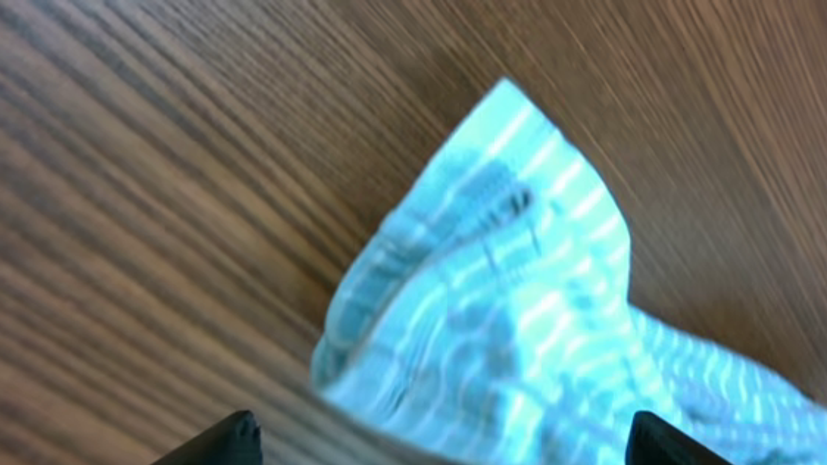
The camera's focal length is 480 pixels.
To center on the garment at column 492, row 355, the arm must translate right.
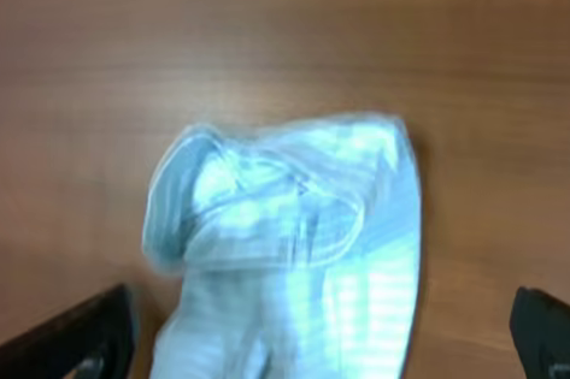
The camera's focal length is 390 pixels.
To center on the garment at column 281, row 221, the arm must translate left.
